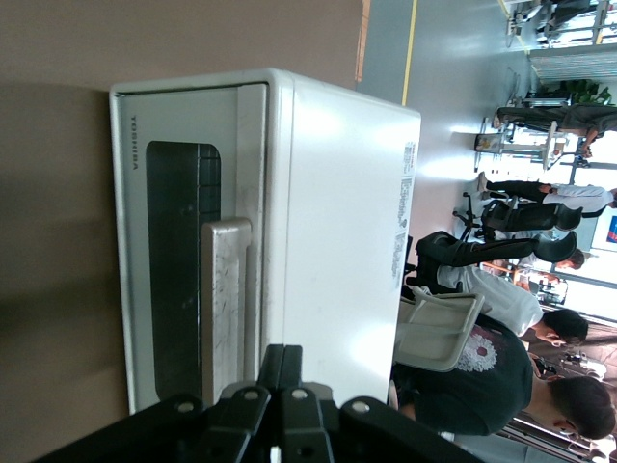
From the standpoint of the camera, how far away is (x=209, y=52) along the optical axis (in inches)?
15.42

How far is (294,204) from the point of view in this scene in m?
0.219

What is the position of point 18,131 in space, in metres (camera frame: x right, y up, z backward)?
(-0.218, 0.074, -0.272)

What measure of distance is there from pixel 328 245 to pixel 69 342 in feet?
0.831

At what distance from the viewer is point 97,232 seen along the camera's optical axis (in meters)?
0.330

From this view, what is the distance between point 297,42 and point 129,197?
0.324m

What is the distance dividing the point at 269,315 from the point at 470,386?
1.279 meters

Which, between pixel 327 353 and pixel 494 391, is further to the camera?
pixel 494 391

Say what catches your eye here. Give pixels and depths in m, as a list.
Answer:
- silver bar handle (224,300): 0.208 m

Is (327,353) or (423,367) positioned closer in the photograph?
(327,353)

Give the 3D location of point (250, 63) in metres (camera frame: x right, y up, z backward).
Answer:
(-0.074, 0.201, -0.439)

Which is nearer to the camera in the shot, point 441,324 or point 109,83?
point 109,83

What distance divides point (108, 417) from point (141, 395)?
0.180ft

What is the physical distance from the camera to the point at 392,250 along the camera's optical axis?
0.347 metres

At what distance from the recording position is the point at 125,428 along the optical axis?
0.092 metres

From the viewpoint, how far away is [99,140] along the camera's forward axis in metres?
0.319

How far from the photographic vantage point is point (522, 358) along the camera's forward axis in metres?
1.327

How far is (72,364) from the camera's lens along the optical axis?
331 millimetres
